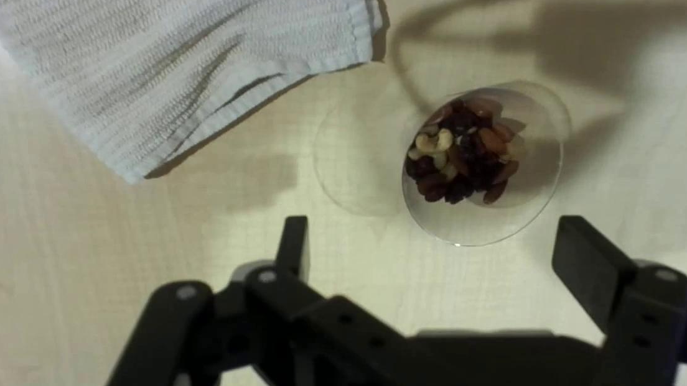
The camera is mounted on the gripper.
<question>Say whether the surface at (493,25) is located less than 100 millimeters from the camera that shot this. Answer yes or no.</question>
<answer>no</answer>
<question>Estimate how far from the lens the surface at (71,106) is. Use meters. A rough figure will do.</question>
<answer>The camera is 0.25 meters from the surface at (71,106).</answer>
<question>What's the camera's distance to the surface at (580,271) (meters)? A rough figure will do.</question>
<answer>Looks like 0.14 meters.</answer>
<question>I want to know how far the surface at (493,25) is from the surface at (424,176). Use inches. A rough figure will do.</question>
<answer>Looks like 4 inches.</answer>
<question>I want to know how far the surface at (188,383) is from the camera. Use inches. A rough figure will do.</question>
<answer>Close to 3 inches.</answer>
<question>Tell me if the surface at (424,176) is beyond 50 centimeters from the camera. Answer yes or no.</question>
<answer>no</answer>
